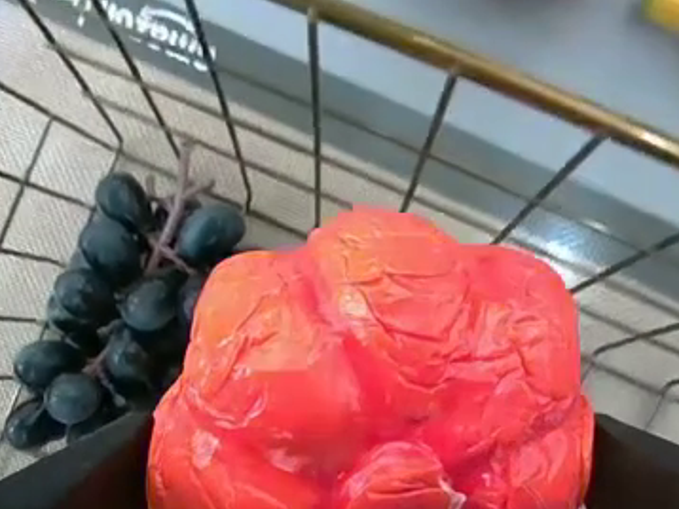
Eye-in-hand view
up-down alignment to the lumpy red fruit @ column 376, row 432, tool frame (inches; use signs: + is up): 0.5
